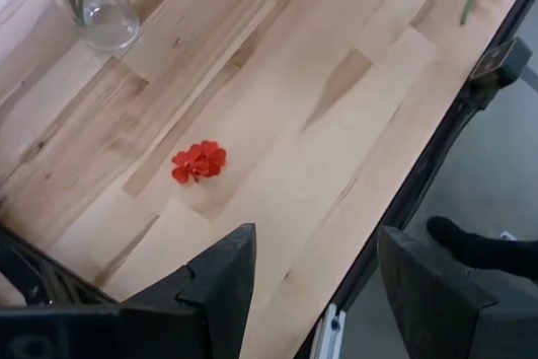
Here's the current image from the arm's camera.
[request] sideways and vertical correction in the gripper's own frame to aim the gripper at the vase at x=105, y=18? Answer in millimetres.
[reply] left 194 millimetres; up 100 millimetres
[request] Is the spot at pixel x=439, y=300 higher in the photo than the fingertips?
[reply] no
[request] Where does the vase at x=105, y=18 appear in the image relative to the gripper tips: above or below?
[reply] above
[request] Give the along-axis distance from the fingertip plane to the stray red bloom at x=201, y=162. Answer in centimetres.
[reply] 20.6 centimetres
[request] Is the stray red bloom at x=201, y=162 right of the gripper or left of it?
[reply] left
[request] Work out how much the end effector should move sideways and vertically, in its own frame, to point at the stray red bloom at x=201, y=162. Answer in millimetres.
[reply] left 98 millimetres; down 32 millimetres
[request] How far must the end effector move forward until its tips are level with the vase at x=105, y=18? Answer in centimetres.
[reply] 25.8 centimetres
